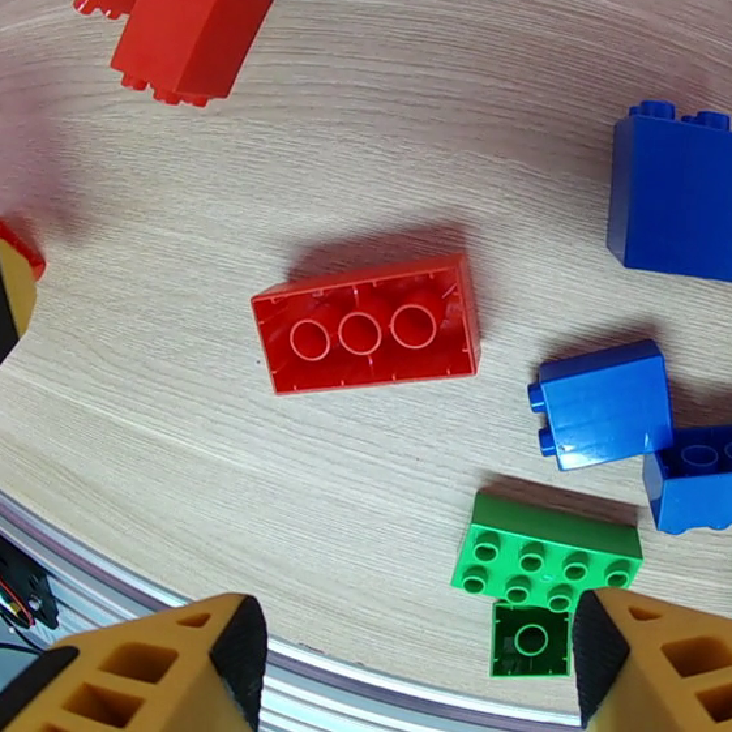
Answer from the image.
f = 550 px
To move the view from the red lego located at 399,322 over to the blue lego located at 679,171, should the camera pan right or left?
right
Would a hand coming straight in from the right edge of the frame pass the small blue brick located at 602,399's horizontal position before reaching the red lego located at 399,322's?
yes
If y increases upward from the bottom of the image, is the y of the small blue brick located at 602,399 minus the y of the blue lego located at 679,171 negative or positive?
negative
